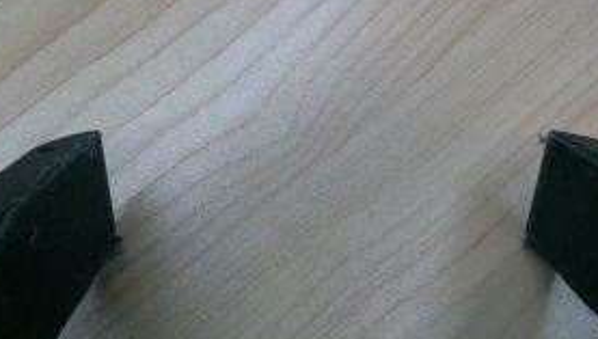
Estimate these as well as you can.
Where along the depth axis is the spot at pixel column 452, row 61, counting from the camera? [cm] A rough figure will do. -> 12 cm.
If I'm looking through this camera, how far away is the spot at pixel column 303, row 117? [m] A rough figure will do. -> 0.11 m.
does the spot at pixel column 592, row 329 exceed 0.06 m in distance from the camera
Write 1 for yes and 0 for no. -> 1
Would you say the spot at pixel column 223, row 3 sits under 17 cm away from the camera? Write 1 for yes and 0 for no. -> 1
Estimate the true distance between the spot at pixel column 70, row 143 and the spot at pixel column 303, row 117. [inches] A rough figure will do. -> 2 in.
